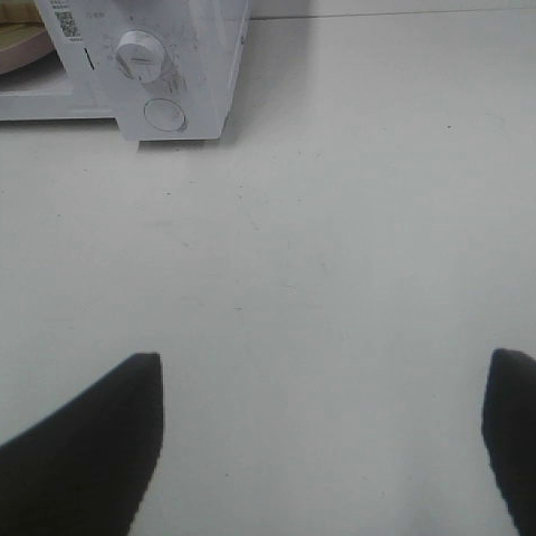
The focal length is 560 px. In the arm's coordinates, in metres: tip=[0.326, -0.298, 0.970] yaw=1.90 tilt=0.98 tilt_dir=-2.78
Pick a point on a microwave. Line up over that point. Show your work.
Microwave: pixel (149, 64)
Where the gripper would land: below the image
Offset right in the image ≈ -0.139 m
Offset up in the image ≈ 0.332 m
Image right, in the arm's axes = (cos(yaw), sin(yaw)) = (cos(1.90), sin(1.90)) = (-0.323, 0.946)
Image up, in the arm's axes = (-sin(yaw), cos(yaw)) = (-0.946, -0.323)
Move = offset right × image right + offset up × image up = -0.139 × (-0.323, 0.946) + 0.332 × (-0.946, -0.323) = (-0.269, -0.239) m
Goal = tip + move = (0.326, -0.298) + (-0.269, -0.239) = (0.057, -0.537) m
Length of the move = √((-0.269)² + (-0.239)²) = 0.360 m
Lined up before the move (within 0.02 m)? 0.360 ≥ 0.02, so no
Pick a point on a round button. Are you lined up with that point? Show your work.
Round button: pixel (163, 114)
Where the gripper would land: below the image
Offset right in the image ≈ -0.147 m
Offset up in the image ≈ 0.344 m
Image right, in the arm's axes = (cos(yaw), sin(yaw)) = (cos(1.90), sin(1.90)) = (-0.323, 0.946)
Image up, in the arm's axes = (-sin(yaw), cos(yaw)) = (-0.946, -0.323)
Move = offset right × image right + offset up × image up = -0.147 × (-0.323, 0.946) + 0.344 × (-0.946, -0.323) = (-0.278, -0.250) m
Goal = tip + move = (0.326, -0.298) + (-0.278, -0.250) = (0.048, -0.548) m
Length of the move = √((-0.278)² + (-0.250)²) = 0.374 m
Lined up (within 0.02 m)? 0.374 ≥ 0.02, so no
